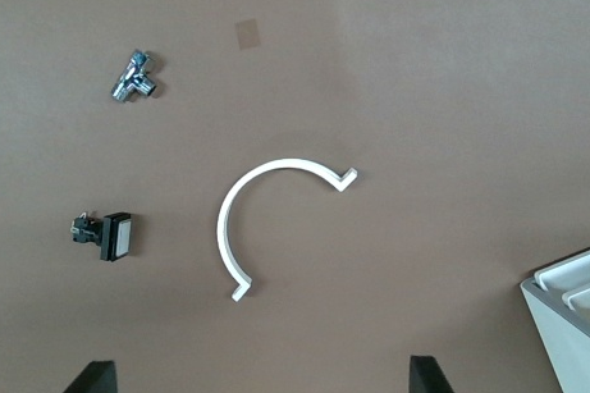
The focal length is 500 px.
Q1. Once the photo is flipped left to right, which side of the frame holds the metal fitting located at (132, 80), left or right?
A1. right

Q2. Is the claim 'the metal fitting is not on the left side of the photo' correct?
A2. no

